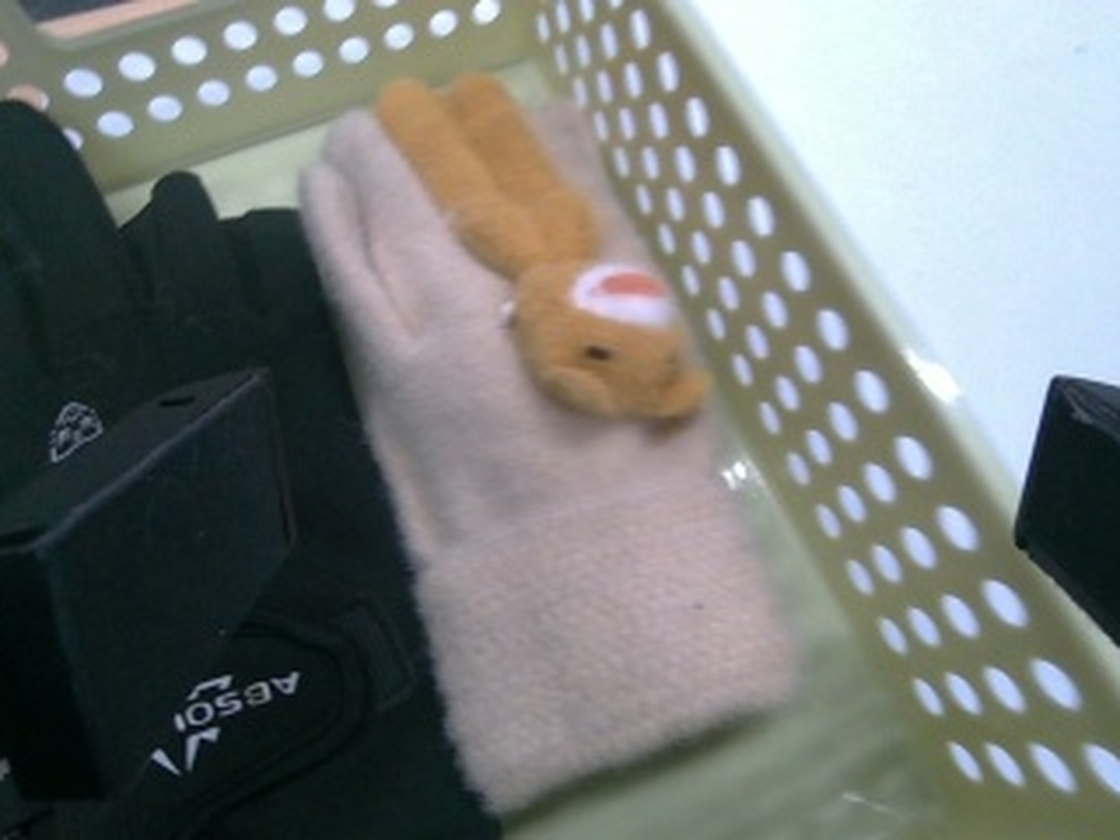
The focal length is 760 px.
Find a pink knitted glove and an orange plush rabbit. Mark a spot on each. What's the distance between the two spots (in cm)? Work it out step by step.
Pink knitted glove: pixel (565, 558), depth ≈ 16.0 cm
Orange plush rabbit: pixel (565, 281), depth ≈ 16.8 cm
Difference across the image ≈ 6.0 cm
Depth difference = 16.8 - 16.0 = 0.8 cm
Straight-line distance = sqrt(difference across the image^2 + depth difference^2) = sqrt(6.0^2 + 0.8^2) = 6.1 cm
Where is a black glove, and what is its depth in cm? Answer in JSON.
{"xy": [54, 299], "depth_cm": 19.1}
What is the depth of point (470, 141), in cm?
21.9
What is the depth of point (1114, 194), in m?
0.259
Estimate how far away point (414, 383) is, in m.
0.175
